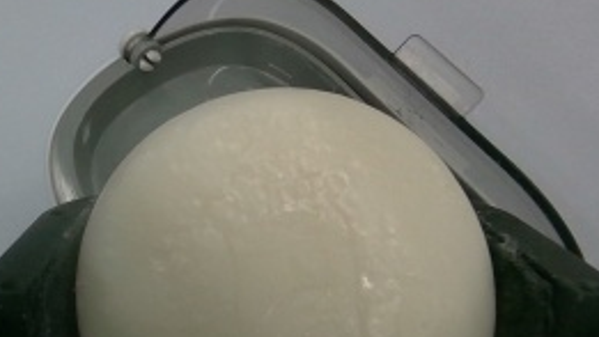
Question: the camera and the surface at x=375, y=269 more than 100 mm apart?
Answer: No.

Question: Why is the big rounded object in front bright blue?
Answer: It isn't blue; it's a pale cream colour.

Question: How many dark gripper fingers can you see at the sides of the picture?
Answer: Two

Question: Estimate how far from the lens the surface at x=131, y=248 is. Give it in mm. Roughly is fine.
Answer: 70

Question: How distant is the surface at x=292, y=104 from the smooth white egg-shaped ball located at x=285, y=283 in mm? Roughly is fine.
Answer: 28

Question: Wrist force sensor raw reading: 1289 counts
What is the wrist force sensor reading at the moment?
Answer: 1289 counts

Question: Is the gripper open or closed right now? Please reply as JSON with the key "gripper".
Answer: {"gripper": "open"}

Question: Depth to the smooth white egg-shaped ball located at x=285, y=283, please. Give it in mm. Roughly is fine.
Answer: 68

